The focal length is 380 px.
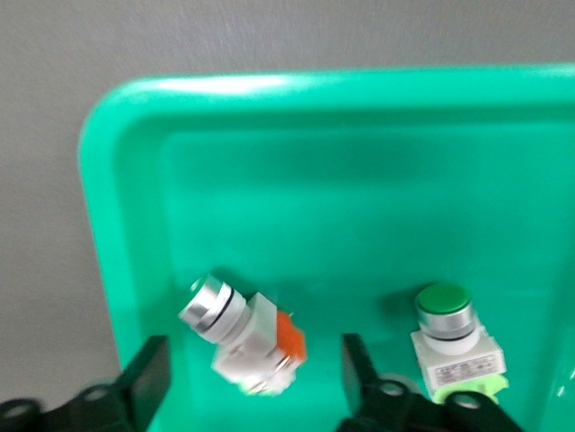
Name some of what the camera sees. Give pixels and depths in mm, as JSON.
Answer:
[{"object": "green tray", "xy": [356, 168], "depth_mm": 189}, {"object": "white-bodied button", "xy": [243, 336], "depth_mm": 180}]

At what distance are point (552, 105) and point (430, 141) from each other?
4.9cm

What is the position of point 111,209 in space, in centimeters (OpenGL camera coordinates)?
(-7.9, 0.3, -17.1)

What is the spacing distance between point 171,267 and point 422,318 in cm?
13.4

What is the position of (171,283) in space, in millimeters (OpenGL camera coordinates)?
(-64, -37, -208)

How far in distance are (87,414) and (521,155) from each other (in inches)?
8.07

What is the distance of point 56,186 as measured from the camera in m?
0.194

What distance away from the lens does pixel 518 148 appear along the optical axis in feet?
0.606

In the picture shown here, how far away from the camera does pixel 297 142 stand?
0.609 feet

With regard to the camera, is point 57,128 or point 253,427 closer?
point 57,128

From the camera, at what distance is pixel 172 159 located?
0.189 metres

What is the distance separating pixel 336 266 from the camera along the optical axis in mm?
206

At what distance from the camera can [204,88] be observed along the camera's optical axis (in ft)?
0.513

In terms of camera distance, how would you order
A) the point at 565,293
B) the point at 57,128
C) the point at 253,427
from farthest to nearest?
the point at 253,427 → the point at 565,293 → the point at 57,128

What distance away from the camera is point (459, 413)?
9.8 centimetres

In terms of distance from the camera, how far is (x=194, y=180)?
0.193 metres

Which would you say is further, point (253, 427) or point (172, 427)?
point (253, 427)

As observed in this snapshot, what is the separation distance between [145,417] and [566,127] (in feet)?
0.704
